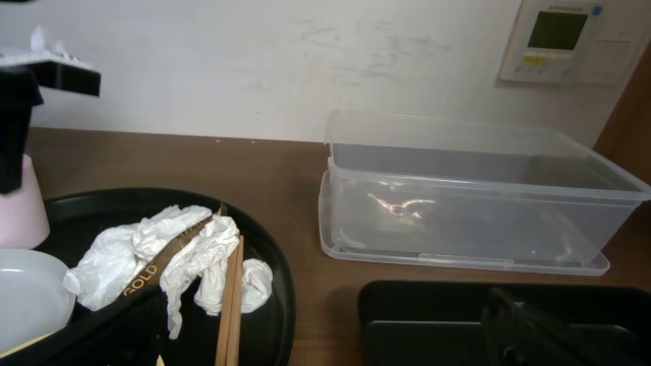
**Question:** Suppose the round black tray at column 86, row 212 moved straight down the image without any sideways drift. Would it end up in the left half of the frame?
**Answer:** yes

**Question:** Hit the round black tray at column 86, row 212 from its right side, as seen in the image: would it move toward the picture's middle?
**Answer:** no

